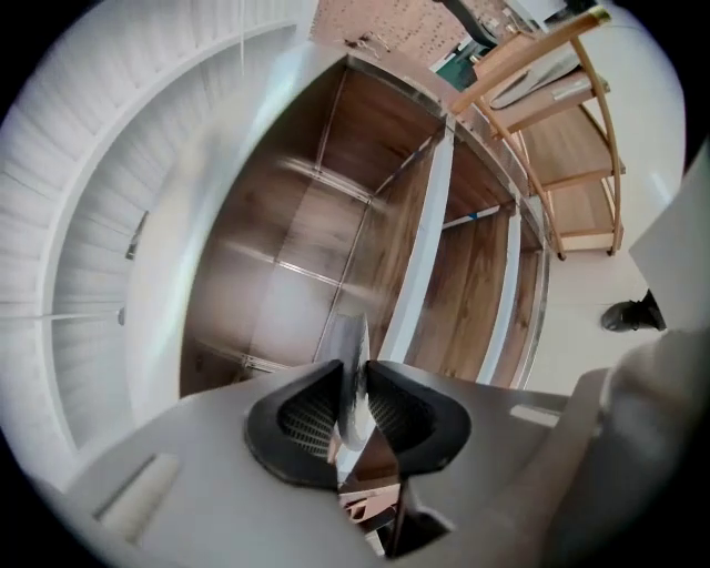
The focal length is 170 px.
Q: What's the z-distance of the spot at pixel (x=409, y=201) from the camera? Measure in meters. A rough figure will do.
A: The camera is 0.32 meters from the spot at pixel (x=409, y=201).
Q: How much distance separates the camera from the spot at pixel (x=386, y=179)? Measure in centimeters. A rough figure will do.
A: It's roughly 50 centimeters from the lens.
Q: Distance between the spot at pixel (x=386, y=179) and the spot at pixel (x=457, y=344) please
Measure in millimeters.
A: Somewhere around 556 millimeters.
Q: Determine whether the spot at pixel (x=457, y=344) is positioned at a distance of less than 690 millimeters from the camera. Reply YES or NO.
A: YES
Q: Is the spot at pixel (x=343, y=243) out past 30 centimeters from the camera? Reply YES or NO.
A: YES
